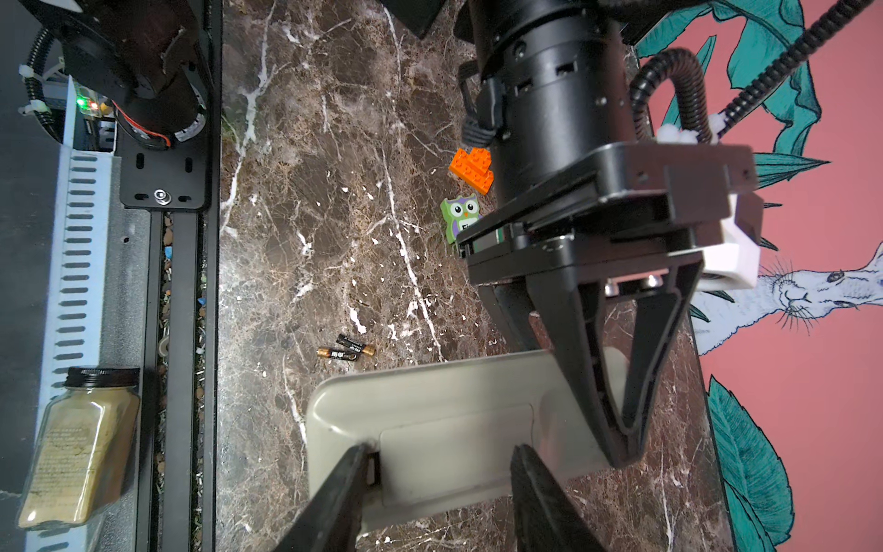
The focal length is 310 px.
After rotating the image 180 degrees, would the spice jar at (87, 428) be shown lower than the orange brick at (470, 165)?
No.

If the arm on the image's left takes whichever of the two is further left, which does it take, the green owl-faced block at (461, 215) or the spice jar at (87, 428)?
The spice jar.

If this photo were rotated 90 degrees clockwise, would the green owl-faced block at (461, 215) be below or above the spice jar at (87, 428)?
Below.

If you read the image row by row starting at the top edge, which of the spice jar at (87, 428) or the green owl-faced block at (461, 215) comes up first?
The green owl-faced block.

A laser rangefinder at the camera fires one pulse that strikes both the spice jar at (87, 428) and the green owl-faced block at (461, 215). Does the reflection off the spice jar at (87, 428) come back later?
No.

If the two were slid sideways, each keeping its distance from the camera, until they overlapped in the picture, which of the green owl-faced block at (461, 215) or the spice jar at (87, 428) would be partly hidden?
The green owl-faced block.

